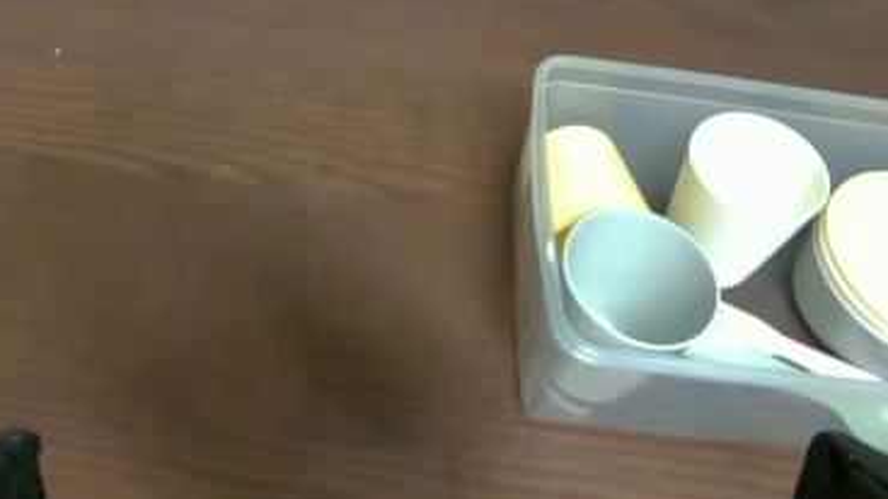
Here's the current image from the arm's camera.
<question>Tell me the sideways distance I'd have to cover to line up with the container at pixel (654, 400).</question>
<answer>0.113 meters to the right</answer>
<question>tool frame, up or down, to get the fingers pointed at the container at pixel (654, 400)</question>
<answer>down</answer>
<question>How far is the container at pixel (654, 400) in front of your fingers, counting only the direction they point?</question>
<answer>0.213 meters</answer>
